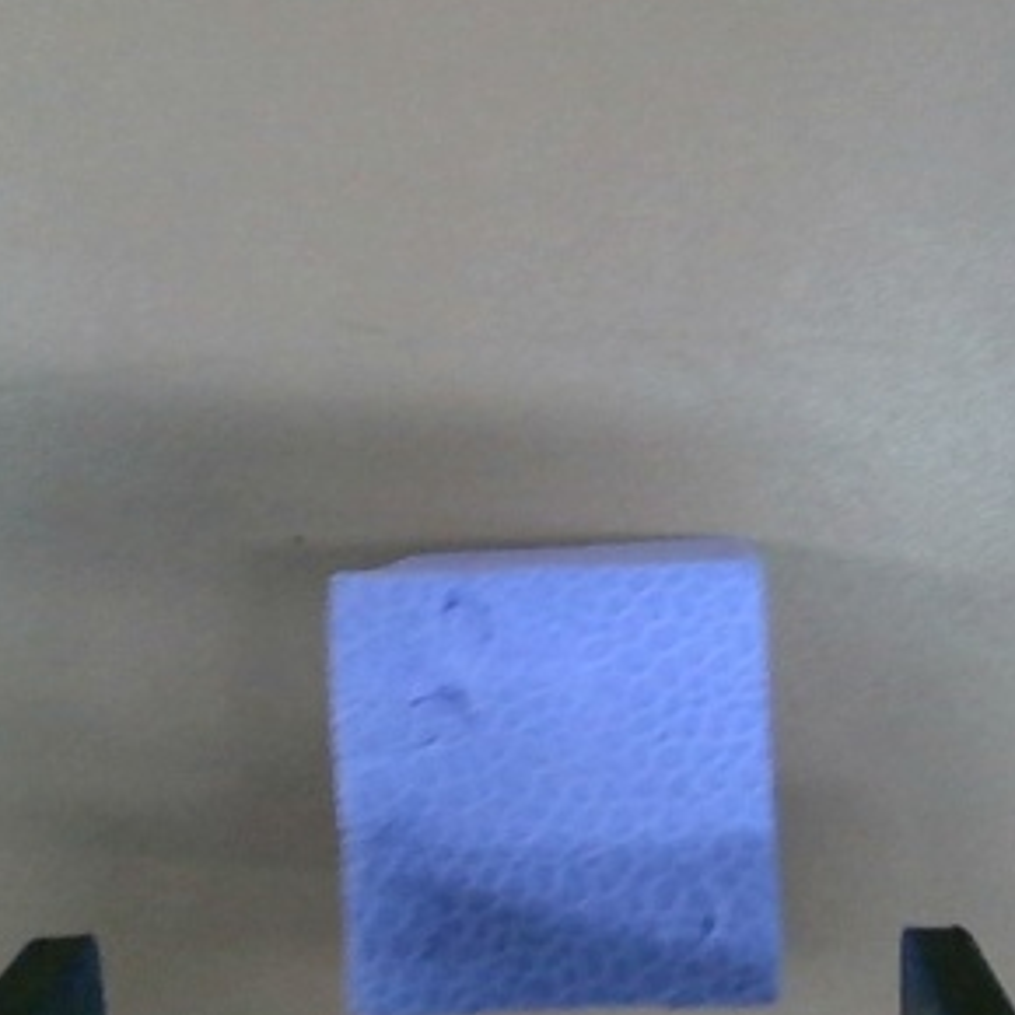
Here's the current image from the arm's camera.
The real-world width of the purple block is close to 5.9 cm.
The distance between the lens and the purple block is 18.1 cm.
